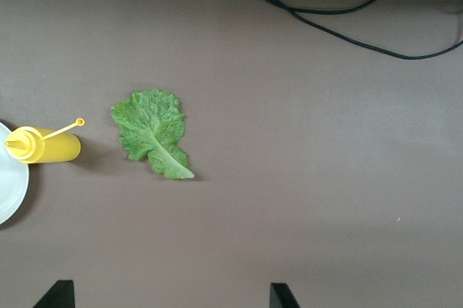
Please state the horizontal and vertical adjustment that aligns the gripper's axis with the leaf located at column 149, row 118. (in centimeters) left 6.3 and up 9.8
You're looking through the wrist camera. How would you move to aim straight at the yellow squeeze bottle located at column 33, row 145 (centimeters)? left 19.1 and up 5.9
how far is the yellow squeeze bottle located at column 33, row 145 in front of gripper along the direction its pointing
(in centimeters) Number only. 26.1
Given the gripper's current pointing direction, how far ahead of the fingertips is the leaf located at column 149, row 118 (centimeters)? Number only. 39.5
